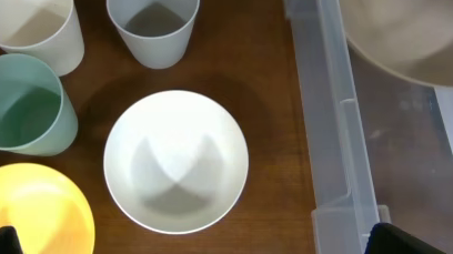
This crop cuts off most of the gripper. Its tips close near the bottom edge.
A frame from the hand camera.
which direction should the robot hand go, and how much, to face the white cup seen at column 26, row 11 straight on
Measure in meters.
Left: 0.163 m / up: 0.013 m
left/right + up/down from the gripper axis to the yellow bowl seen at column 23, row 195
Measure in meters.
Left: 0.158 m / down: 0.134 m
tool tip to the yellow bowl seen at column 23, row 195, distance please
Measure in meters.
0.280 m
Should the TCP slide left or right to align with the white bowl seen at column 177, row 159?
Left
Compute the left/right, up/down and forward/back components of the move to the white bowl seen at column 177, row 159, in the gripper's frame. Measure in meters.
Left: 0.020 m / down: 0.115 m / forward: 0.221 m
